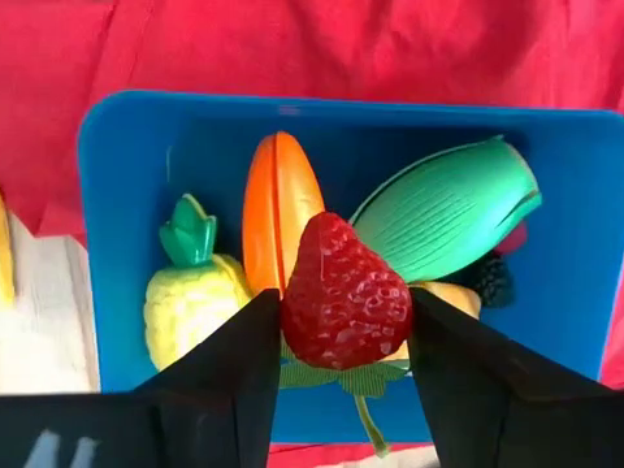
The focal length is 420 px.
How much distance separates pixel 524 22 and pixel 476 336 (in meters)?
0.166

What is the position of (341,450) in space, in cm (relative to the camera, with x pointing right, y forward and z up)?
(1.6, 23.4, -12.1)

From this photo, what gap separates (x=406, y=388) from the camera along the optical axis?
7.01 inches

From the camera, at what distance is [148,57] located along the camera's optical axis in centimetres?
18.0

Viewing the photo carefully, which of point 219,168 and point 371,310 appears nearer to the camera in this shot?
point 371,310

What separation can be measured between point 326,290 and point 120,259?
0.327 ft

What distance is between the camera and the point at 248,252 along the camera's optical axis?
17.6 cm

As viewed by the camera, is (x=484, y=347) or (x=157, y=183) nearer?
(x=484, y=347)

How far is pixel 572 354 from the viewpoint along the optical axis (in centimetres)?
16.9

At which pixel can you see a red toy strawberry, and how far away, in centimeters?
(342, 289), 9.0 centimeters

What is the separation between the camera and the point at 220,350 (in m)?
0.071

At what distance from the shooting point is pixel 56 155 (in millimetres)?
191

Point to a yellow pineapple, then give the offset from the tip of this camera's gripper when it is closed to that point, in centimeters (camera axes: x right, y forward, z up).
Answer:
[190, 302], offset (-5.8, 5.7, -0.8)

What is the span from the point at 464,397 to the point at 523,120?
0.114 meters

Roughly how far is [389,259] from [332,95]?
0.079m

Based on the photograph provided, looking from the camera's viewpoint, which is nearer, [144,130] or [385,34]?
[144,130]

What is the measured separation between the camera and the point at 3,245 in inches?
7.87

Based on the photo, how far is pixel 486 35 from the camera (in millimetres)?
184

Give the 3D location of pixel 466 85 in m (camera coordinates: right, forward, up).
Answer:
(0.069, 0.187, 0.066)
